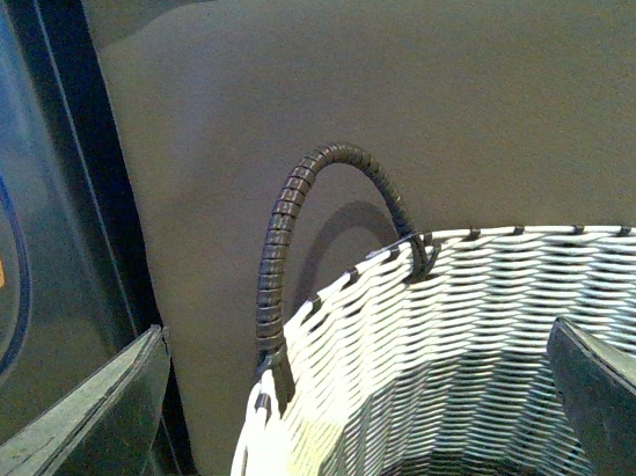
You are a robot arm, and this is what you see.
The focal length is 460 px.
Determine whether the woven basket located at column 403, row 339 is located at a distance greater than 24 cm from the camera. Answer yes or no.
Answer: Yes.
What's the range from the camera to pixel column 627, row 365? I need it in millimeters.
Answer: Pixel column 627, row 365 sits about 84 mm away.
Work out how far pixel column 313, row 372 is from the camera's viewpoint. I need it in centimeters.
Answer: That's 25 cm.
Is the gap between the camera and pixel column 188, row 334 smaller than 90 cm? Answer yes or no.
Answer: Yes.
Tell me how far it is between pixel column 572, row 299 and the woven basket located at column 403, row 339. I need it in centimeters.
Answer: It's about 13 cm.
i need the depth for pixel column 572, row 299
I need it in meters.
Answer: It's 0.35 m away.
